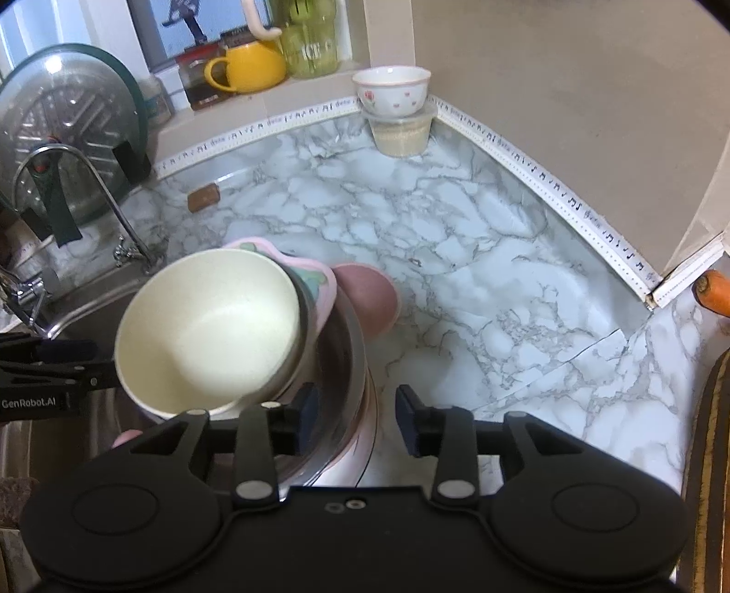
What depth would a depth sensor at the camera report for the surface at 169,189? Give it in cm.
roughly 47.6 cm

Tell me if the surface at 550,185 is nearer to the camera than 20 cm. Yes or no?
no

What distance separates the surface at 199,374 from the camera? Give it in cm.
roughly 16.0 cm

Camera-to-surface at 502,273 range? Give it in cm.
roughly 33.0 cm

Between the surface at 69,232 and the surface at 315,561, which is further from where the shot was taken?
the surface at 69,232

